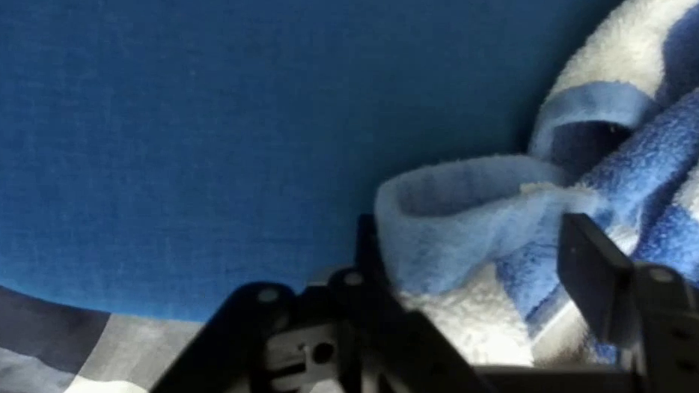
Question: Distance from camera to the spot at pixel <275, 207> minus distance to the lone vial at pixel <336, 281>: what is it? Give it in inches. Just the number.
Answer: Can't see any lone vial.

Question: What distance separates the spot at pixel <2, 40> from the camera? Give it in inches. Just the number.
Answer: 5.4

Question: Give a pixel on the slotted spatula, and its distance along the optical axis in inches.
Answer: Can't see any slotted spatula.

Question: Find the towel and give the pixel.
Answer: <486, 233>

